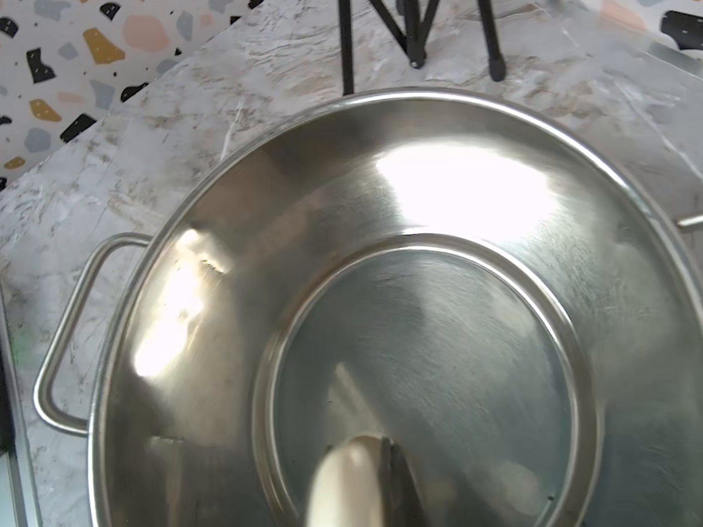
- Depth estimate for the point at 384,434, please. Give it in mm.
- Somewhere near 305 millimeters.
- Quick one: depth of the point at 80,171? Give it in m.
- Looks like 0.534 meters.
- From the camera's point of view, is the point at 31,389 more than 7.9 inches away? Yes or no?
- yes
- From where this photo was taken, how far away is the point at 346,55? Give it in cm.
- It's roughly 39.1 centimeters from the lens.
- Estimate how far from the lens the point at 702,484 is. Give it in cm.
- About 12.7 centimeters.
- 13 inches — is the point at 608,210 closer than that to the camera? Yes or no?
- yes
